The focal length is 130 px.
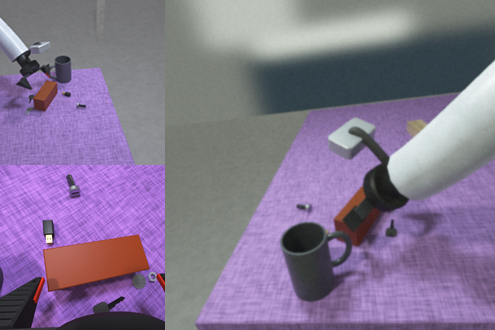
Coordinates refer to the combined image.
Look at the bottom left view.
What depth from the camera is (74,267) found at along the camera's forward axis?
0.440 feet

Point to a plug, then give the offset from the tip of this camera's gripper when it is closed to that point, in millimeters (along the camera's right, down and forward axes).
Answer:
(48,231), offset (-63, -49, 69)

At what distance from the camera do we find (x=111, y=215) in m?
0.21

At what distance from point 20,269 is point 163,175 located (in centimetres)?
31.4

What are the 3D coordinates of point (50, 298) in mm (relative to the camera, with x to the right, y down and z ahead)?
(-42, 66, 171)

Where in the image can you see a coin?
[139, 281]

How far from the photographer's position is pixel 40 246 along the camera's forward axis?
189 millimetres

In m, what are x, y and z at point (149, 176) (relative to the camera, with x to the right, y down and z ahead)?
(0.133, -0.142, 0.247)

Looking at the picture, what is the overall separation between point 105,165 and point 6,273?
0.25 metres

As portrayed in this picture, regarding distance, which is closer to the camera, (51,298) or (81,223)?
(51,298)

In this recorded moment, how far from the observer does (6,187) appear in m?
0.21

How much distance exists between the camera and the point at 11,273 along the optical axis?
0.17 metres

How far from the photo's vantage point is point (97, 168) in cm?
23.9

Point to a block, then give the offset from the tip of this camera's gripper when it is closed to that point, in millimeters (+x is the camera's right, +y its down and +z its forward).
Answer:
(93, 261), offset (-4, -11, 24)

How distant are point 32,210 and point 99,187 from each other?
0.396 ft

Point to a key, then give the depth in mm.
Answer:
[105,307], 171 mm

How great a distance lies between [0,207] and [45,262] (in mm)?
129

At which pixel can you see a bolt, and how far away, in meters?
[73, 188], 0.200 meters

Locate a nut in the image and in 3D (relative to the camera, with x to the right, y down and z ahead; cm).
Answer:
(153, 276), at (10.9, 4.4, 18.9)

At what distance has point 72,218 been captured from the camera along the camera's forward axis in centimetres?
20.6

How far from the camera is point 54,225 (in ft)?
0.66

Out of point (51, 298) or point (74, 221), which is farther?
point (74, 221)
